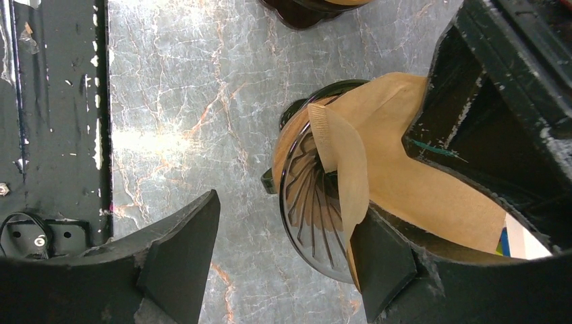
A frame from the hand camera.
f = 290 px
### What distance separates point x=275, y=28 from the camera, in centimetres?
Around 26.9cm.

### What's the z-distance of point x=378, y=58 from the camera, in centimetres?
Around 29.1cm.

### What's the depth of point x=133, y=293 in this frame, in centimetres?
Around 6.5cm.

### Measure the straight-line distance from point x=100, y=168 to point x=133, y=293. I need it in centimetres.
Around 24.5cm.

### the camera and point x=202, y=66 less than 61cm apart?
Yes.

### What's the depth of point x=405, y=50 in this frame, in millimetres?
Around 294mm.

